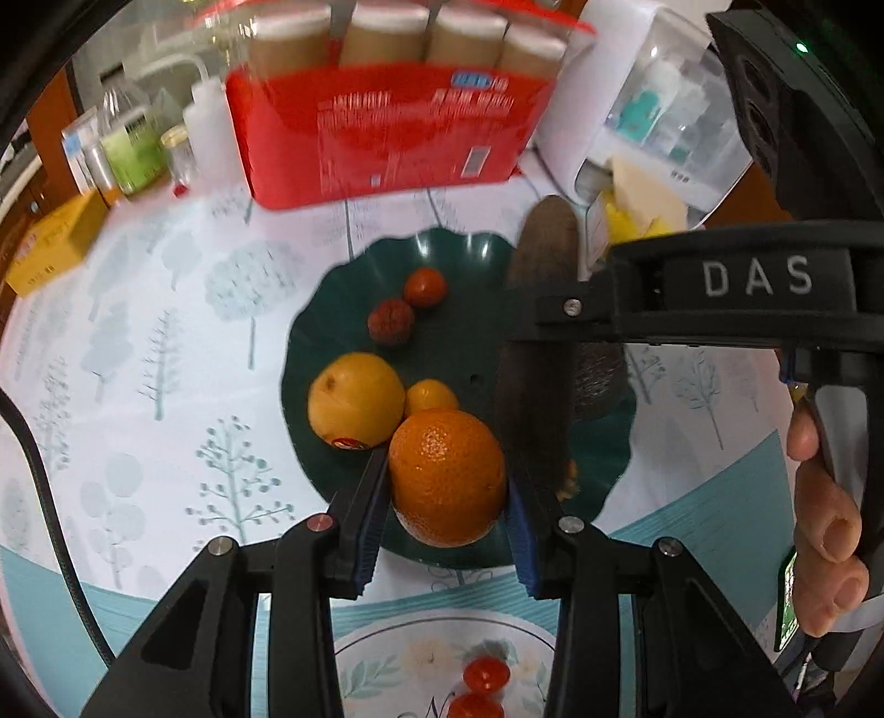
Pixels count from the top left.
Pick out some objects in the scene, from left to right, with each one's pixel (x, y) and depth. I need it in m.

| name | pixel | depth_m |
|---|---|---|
| yellow round fruit | [357, 401] | 0.164 |
| yellow round fruit | [425, 394] | 0.187 |
| red cherry tomato | [426, 287] | 0.227 |
| dark green plate | [455, 343] | 0.235 |

